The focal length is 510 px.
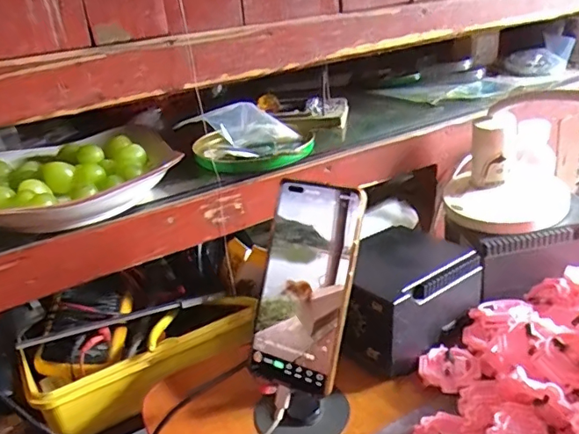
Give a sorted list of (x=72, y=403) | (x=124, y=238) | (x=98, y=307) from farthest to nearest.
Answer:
(x=98, y=307), (x=72, y=403), (x=124, y=238)

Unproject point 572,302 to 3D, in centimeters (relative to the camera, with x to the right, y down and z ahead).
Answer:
(26.5, 8.0, 48.6)

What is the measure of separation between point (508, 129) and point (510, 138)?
0.011 metres

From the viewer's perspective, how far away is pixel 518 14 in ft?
2.156

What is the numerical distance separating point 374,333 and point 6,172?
379mm

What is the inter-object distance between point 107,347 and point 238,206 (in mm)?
221

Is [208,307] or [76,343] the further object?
[208,307]

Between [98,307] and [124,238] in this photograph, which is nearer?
[124,238]

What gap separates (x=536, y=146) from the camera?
0.650 meters

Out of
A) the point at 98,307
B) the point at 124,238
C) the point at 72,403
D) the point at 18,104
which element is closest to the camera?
the point at 18,104

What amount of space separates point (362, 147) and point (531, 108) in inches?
11.85

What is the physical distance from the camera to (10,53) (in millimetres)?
370

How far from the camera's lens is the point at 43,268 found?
0.419 meters

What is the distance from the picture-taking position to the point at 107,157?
0.492 metres

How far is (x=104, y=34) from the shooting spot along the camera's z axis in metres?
0.419

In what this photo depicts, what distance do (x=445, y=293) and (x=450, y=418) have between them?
0.120m

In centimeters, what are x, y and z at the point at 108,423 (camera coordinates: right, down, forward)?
(-19.0, 21.7, 53.1)

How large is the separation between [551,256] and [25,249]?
1.673 feet

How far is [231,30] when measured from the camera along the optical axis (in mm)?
469

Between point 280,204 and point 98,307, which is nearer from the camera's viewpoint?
point 280,204

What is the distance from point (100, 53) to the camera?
417 mm

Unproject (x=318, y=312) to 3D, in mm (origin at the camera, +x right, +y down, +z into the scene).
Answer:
(23, 75, 401)

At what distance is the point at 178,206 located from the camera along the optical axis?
468 mm
